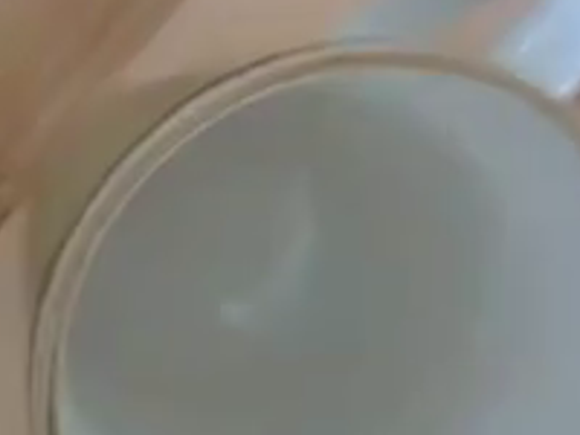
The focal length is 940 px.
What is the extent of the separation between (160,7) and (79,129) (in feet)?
0.117

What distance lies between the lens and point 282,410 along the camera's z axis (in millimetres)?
271

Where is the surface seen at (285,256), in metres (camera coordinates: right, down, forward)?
(-0.002, 0.011, 0.263)

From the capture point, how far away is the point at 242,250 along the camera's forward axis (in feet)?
0.845

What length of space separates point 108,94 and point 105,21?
17mm

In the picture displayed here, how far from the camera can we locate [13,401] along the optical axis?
0.242m

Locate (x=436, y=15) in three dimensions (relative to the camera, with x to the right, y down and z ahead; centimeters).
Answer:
(3.5, -5.1, 26.6)

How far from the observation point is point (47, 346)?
0.421 ft

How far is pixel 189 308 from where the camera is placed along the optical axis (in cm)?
25.5

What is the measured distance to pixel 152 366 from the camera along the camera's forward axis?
0.254 metres

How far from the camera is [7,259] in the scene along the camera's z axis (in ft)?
0.769

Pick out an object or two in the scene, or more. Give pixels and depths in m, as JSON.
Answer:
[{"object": "white mug", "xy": [352, 346], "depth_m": 0.267}]

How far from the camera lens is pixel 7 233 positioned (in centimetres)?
23.3
